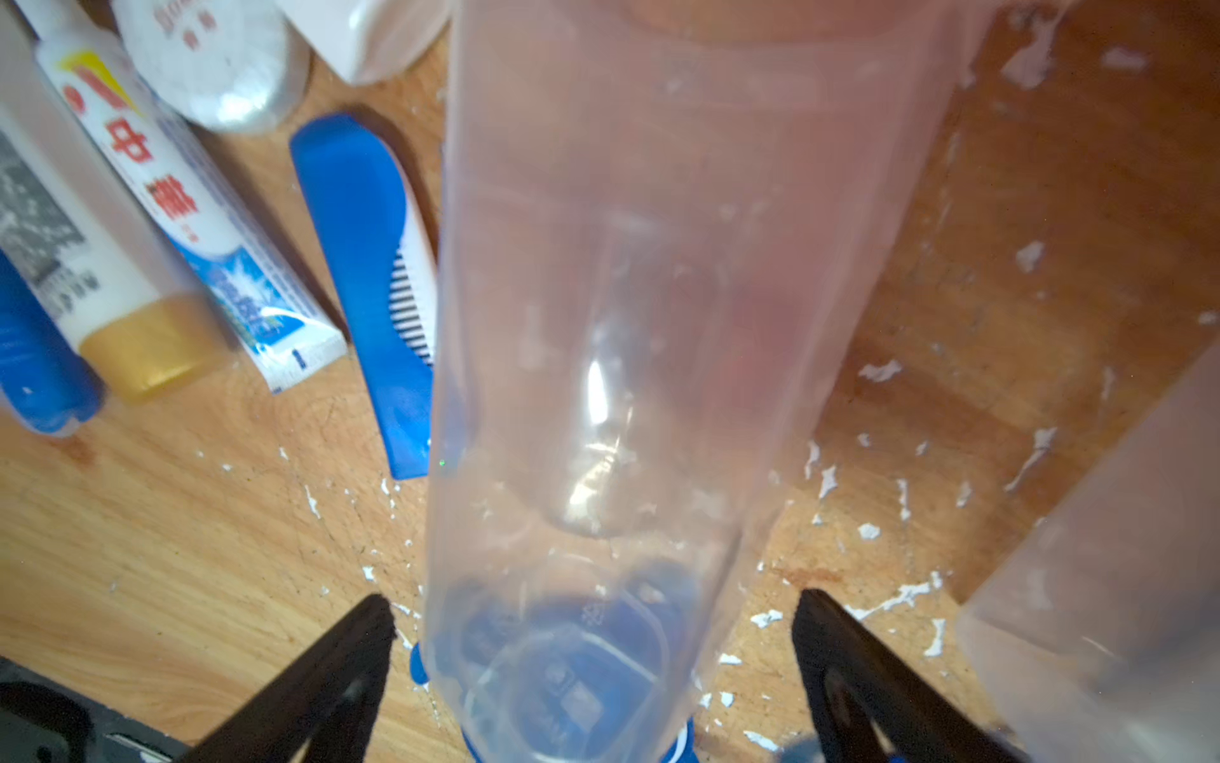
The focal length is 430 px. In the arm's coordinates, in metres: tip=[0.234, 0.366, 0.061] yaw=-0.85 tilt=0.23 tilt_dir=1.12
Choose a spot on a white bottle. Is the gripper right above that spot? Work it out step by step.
White bottle: pixel (370, 38)
Spot straight below the gripper: (612, 499)
Error right in the picture ≈ -0.058 m
Error up in the picture ≈ 0.119 m
Picture right, in the arm's axes = (cos(yaw), sin(yaw)) = (cos(-0.85), sin(-0.85)) = (0.660, -0.751)
Picture up, in the arm's axes = (-sin(yaw), cos(yaw)) = (0.751, 0.660)
Move = error right · picture right + error up · picture up = -0.058 · (0.660, -0.751) + 0.119 · (0.751, 0.660) = (0.051, 0.122) m
New position = tip + move = (0.234, 0.366) + (0.051, 0.122) = (0.285, 0.488) m
Length of the move = √(0.051² + 0.122²) = 0.132 m
Lined up (within 0.02 m)? 0.132 ≥ 0.02, so no
